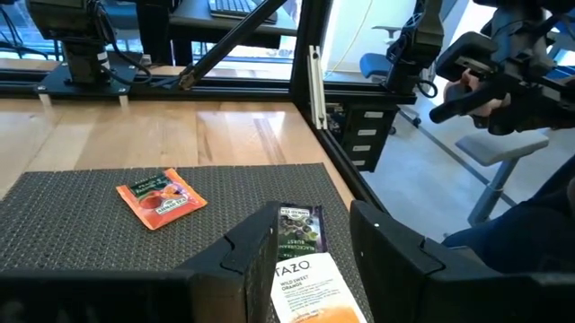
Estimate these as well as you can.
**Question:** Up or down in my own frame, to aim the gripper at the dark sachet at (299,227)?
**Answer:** The gripper should go down.

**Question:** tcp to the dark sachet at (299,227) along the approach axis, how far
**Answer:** 6.9 in or so.

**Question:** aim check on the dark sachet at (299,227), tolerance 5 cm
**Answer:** No.

